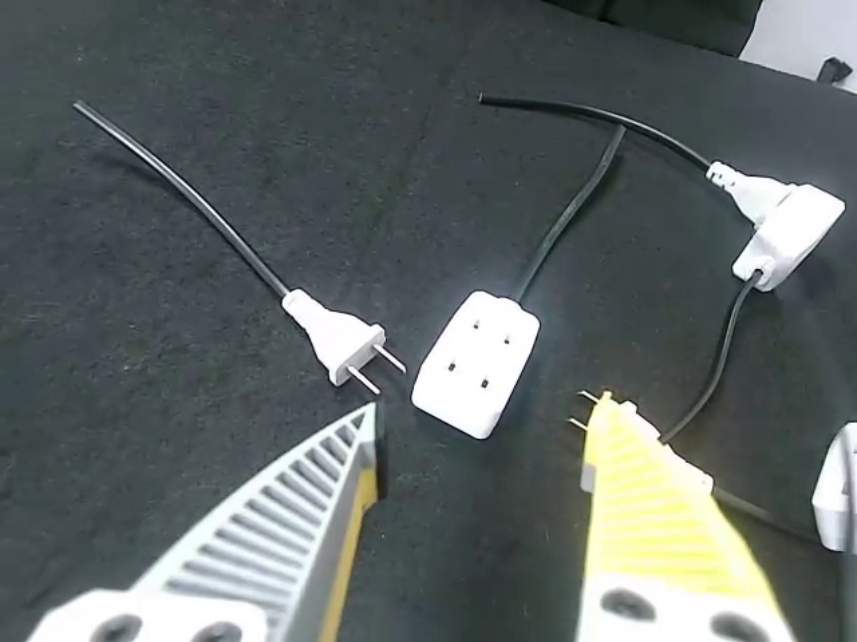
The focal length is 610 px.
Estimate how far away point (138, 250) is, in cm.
23.3
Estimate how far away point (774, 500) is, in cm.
21.1
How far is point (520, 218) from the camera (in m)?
0.271
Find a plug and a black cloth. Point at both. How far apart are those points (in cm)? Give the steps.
Plug: at (343, 340), depth ≈ 21.0 cm
Black cloth: at (326, 121), depth ≈ 28.9 cm
Gap in the image plane ≈ 10.2 cm
Depth gap = 28.9 - 21.0 = 7.9 cm
Straight-line distance = sqrt(gap in the image plane^2 + depth gap^2) = sqrt(10.2^2 + 7.9^2) = 12.9 cm
